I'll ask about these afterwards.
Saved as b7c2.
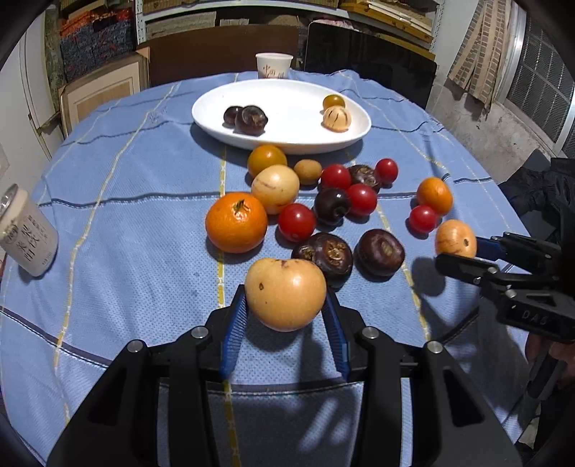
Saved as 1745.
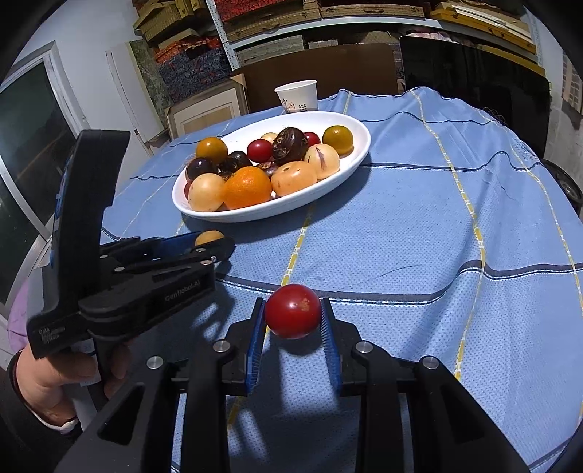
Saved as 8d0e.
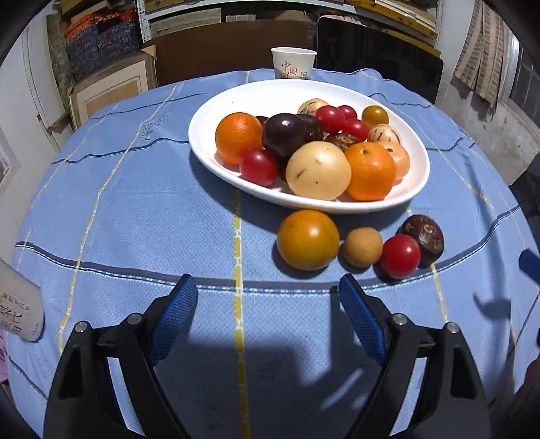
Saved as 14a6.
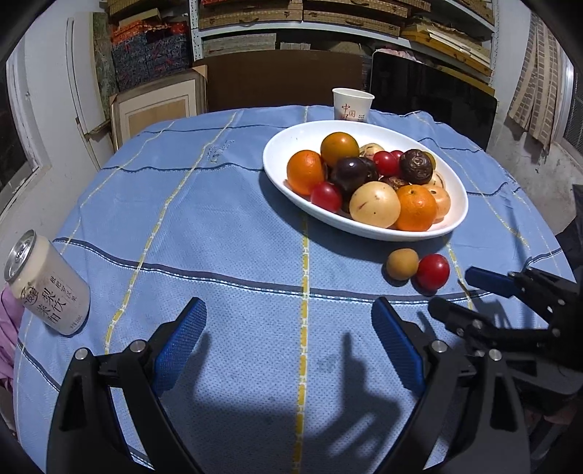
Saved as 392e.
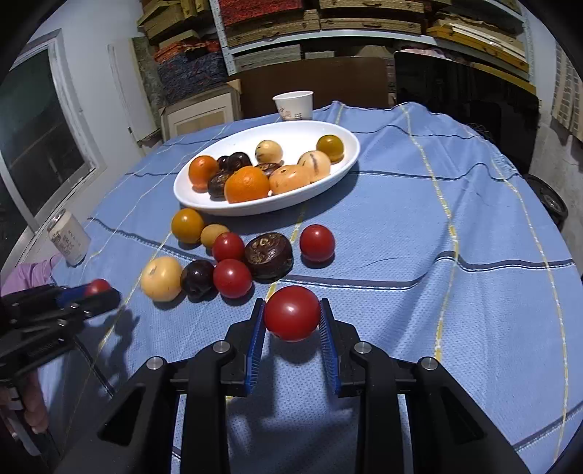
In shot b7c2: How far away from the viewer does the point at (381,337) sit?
0.073 m
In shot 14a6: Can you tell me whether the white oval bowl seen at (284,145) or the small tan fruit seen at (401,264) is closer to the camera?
The small tan fruit
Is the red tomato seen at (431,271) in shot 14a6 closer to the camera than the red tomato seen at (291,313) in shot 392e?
Nope
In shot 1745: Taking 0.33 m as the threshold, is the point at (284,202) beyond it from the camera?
Nope
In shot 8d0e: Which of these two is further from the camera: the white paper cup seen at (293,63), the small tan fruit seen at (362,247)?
The white paper cup
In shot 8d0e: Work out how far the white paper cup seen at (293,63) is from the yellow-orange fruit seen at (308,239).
0.276 m
